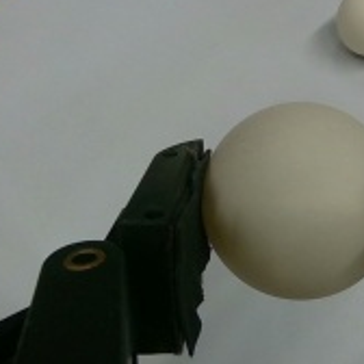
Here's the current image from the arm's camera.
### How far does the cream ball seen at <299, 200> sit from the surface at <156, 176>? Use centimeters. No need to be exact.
3 cm

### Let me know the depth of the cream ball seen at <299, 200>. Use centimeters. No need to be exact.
8 cm

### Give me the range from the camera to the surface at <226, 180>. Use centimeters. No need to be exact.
9 cm

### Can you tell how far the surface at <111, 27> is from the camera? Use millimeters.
304 mm

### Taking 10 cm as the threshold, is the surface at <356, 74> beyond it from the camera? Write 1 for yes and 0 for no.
1

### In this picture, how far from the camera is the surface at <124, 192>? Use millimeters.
252 mm

